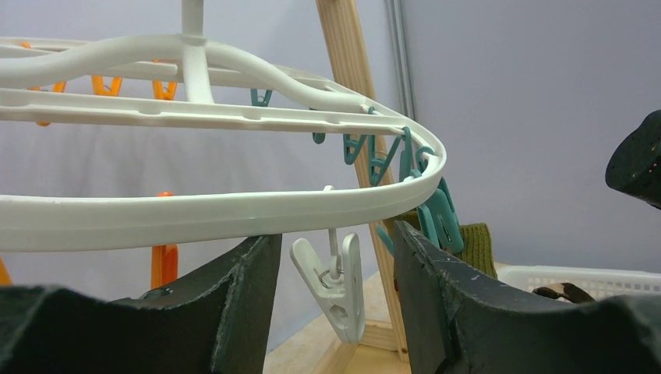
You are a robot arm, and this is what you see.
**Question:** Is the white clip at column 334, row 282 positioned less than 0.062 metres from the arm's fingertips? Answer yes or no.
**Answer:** Yes

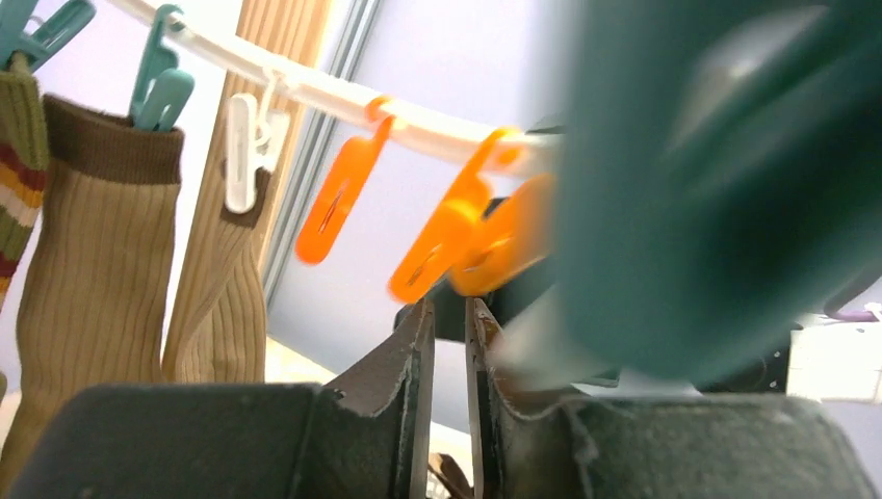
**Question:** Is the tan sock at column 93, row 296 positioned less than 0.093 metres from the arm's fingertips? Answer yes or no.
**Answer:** No

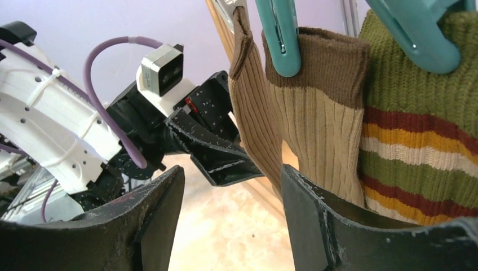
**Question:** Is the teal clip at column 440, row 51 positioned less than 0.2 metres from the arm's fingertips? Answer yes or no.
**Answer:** Yes

